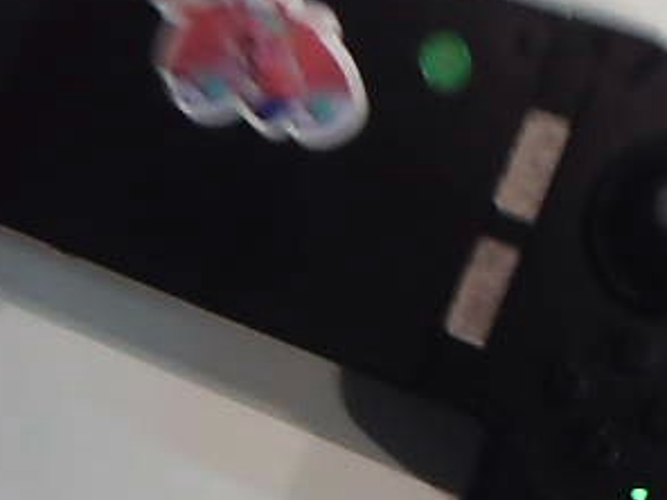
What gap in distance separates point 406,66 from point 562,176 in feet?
0.13

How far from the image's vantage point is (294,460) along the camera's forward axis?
0.23 m

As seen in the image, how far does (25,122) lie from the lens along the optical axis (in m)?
0.22

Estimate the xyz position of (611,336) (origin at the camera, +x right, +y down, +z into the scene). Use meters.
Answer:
(0.046, 0.014, 0.165)

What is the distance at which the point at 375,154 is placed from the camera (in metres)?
0.20

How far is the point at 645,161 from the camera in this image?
0.17 metres

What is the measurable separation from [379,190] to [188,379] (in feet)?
0.25

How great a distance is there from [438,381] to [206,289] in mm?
50

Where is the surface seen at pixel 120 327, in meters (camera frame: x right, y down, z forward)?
(-0.050, 0.019, 0.249)

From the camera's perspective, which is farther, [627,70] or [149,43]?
[149,43]

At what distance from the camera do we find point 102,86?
0.22 meters

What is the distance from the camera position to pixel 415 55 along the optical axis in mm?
196

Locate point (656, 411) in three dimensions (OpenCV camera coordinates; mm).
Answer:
(52, 26, 160)

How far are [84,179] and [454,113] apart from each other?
7.7 cm

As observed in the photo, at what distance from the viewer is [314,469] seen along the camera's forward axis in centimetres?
23.1

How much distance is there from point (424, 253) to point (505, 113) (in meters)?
0.03

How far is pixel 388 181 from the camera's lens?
0.19 metres

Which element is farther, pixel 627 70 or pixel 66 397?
pixel 66 397

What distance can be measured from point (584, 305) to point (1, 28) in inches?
5.25

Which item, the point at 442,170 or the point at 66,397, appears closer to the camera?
the point at 442,170

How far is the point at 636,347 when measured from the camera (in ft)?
0.53
